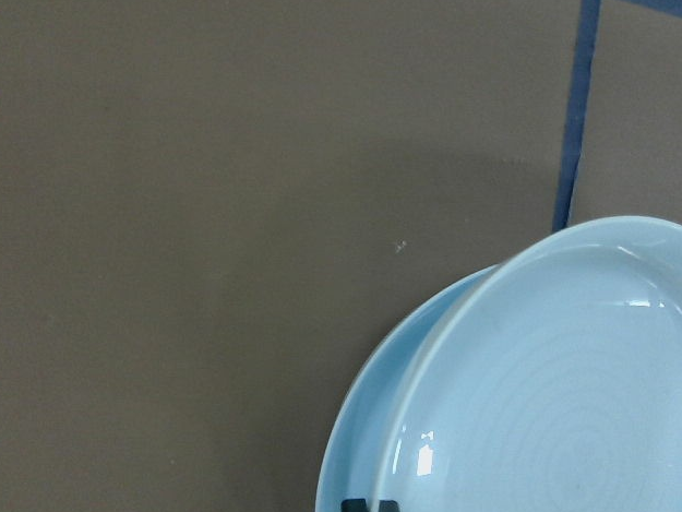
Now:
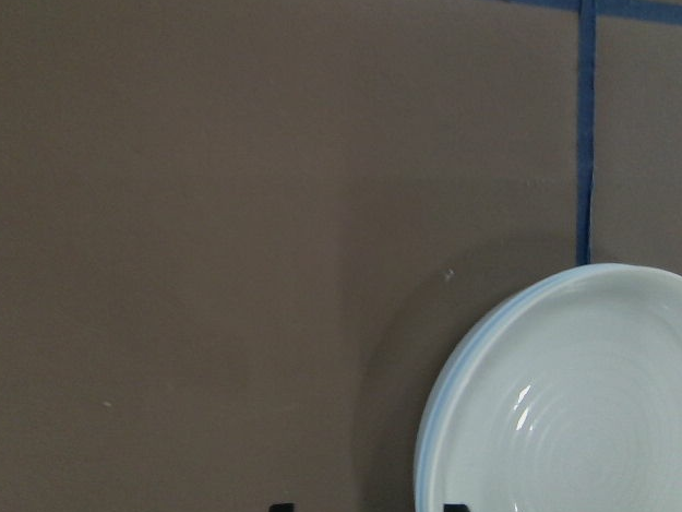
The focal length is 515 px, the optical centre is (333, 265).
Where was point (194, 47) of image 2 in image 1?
out of view
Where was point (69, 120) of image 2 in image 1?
out of view
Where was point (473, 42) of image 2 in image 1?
out of view
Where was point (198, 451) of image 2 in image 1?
out of view
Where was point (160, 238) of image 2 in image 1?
out of view
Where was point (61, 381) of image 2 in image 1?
out of view
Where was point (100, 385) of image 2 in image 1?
out of view
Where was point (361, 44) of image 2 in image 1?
out of view
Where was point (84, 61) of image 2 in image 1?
out of view
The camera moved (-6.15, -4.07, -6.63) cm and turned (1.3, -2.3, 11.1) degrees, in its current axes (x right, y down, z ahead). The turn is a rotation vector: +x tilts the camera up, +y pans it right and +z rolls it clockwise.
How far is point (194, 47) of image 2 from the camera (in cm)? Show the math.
Match in image 1: out of view, so can't triangulate
Estimated depth ≈ 22.7 cm
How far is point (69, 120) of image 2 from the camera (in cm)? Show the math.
Match in image 1: out of view, so can't triangulate
Estimated depth ≈ 21.6 cm
